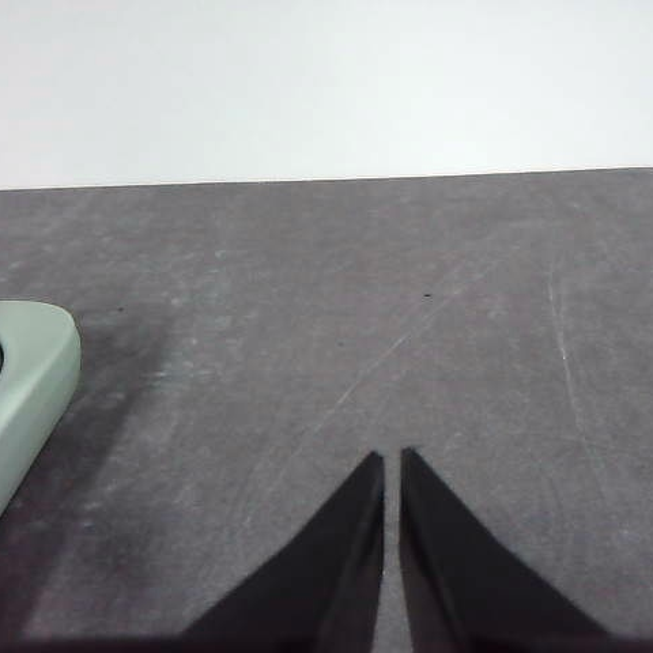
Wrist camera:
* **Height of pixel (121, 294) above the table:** 0.0 cm.
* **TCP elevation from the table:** 13.1 cm.
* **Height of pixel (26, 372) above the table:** 5.5 cm.
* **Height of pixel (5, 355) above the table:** 5.6 cm.
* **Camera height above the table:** 22.0 cm.
